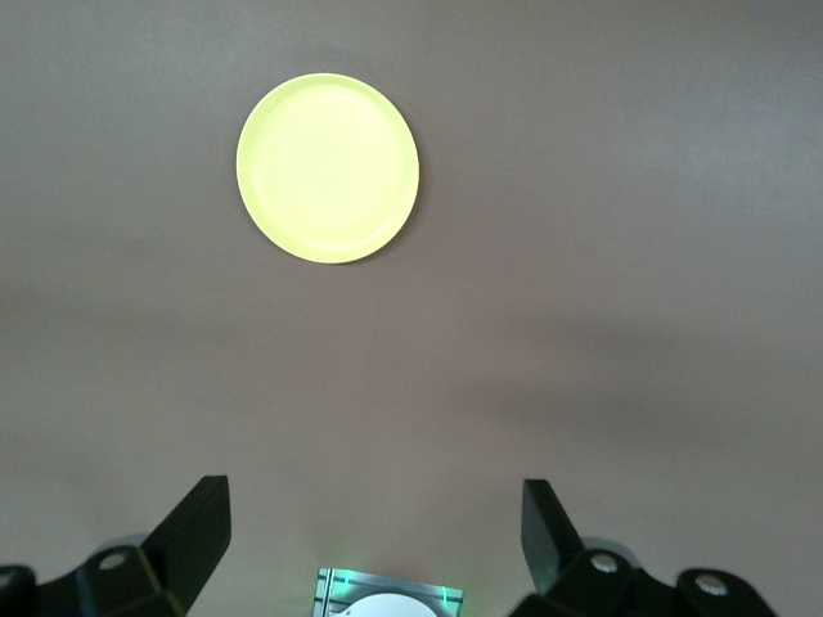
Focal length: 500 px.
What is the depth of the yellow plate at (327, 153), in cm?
49.2
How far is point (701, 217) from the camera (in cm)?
51.2
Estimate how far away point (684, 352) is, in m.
0.550
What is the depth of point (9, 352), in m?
0.582
